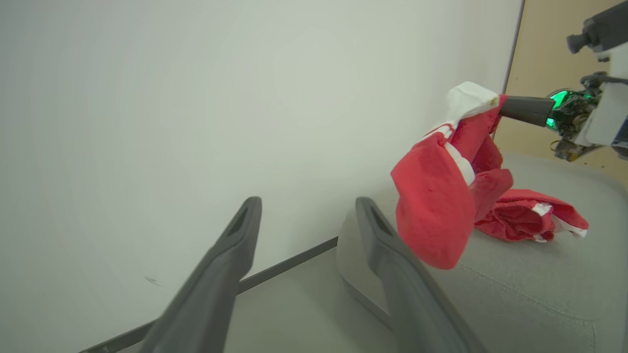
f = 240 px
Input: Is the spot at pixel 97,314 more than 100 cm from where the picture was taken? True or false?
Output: False.
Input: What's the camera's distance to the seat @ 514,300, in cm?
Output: 37.5
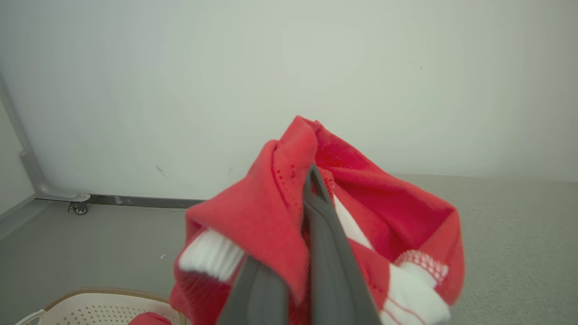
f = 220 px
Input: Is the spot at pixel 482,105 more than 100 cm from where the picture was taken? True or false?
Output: False.
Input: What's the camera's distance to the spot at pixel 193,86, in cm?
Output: 67.4
